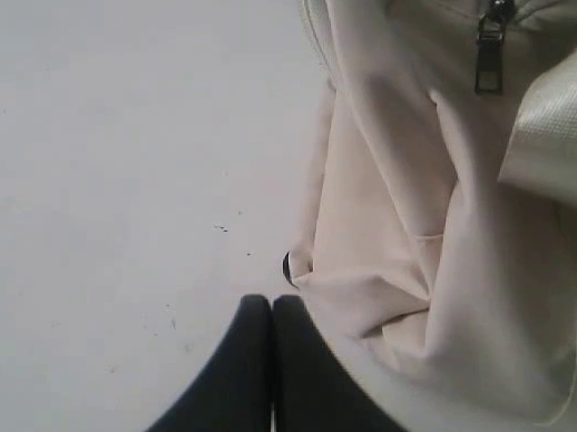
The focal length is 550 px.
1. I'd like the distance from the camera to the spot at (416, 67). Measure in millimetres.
around 200 millimetres
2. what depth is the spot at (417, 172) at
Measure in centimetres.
around 20.0 centimetres
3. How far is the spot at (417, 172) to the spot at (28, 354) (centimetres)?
around 20.8 centimetres
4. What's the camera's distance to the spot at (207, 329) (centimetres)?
around 27.7 centimetres
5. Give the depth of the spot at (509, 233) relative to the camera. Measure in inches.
around 7.4 inches
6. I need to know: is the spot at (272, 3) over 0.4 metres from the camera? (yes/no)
yes
